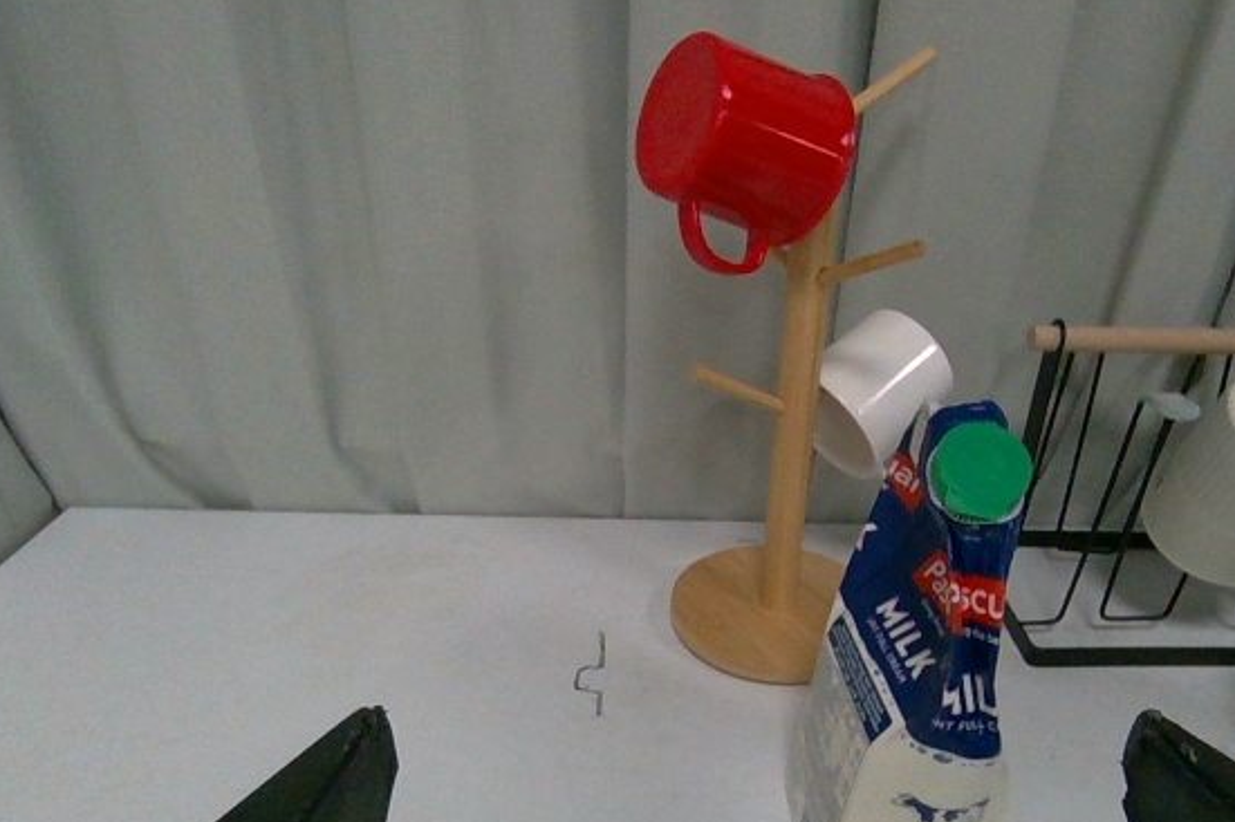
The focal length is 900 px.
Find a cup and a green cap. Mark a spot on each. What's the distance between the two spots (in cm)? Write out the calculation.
Cup: at (743, 135), depth ≈ 35.7 cm
Green cap: at (982, 469), depth ≈ 28.1 cm
Offset in the image plane ≈ 15.5 cm
Depth offset = 35.7 - 28.1 = 7.6 cm
Straight-line distance = sqrt(offset in the image plane^2 + depth offset^2) = sqrt(15.5^2 + 7.6^2) = 17.3 cm
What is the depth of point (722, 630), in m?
0.514
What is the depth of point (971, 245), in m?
0.507
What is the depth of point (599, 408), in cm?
58.0
